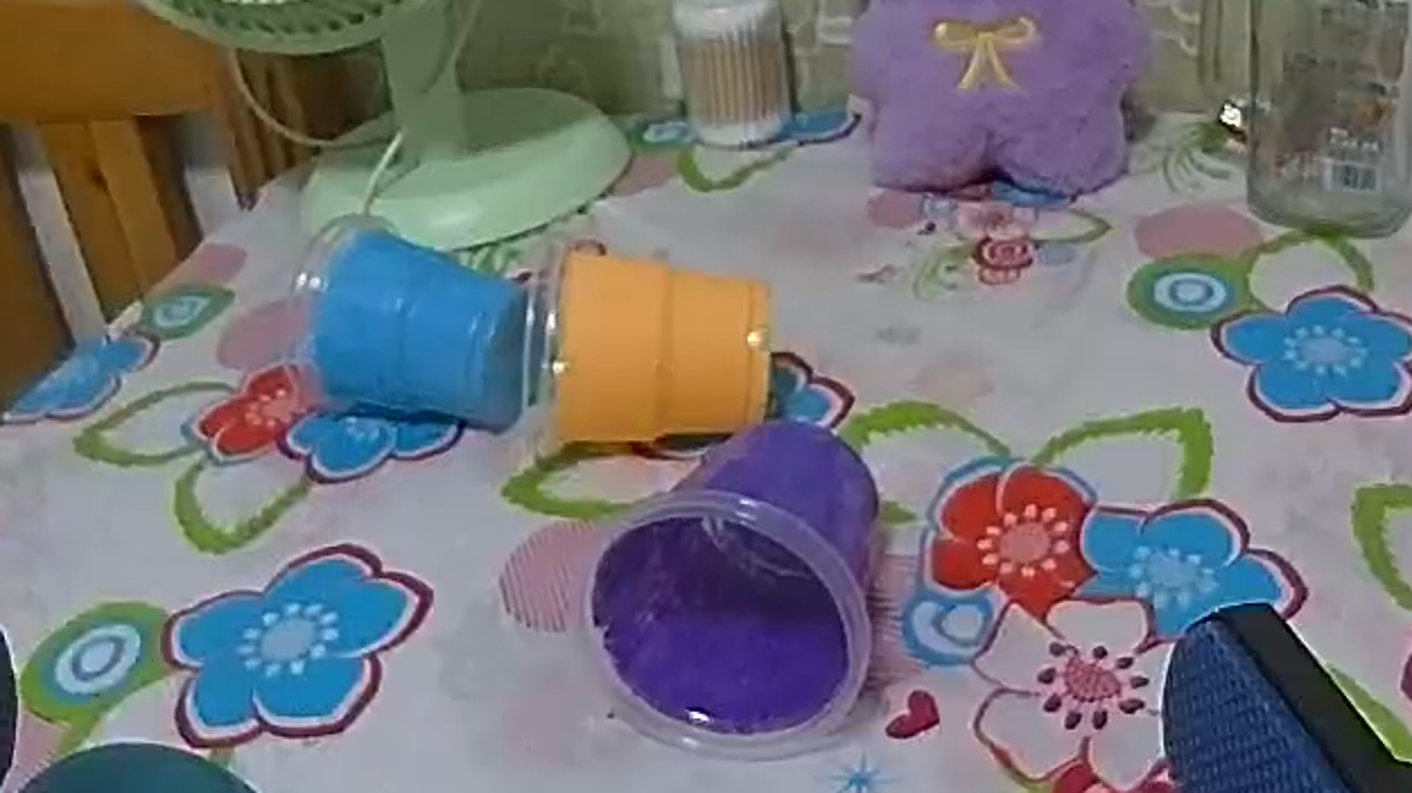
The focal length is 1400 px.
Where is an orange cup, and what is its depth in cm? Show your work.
Pixel: (658, 351)
Edge pixels: (553, 349), (770, 359)
Size in the image = sqrt((770 - 553)^2 + (359 - 349)^2) = 217 px
Physical size: about 7.2 cm
Depth = focal length * physical size / size in the image = 1400 * 7.2 / 217 = 46.5 cm
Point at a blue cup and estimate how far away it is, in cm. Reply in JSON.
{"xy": [419, 333], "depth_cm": 49.8}
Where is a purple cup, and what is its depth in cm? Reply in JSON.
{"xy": [742, 590], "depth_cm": 39.4}
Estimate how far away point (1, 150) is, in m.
0.968
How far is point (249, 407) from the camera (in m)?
0.558
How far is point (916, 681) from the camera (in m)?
0.359
